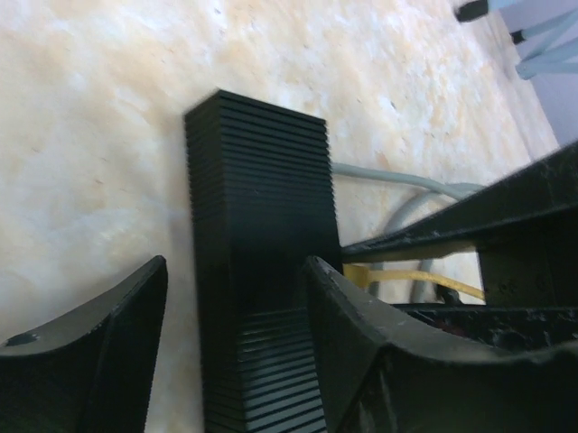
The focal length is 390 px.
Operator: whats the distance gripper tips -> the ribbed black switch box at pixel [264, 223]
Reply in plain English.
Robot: The ribbed black switch box at pixel [264, 223] sits 22 mm from the gripper's fingertips.
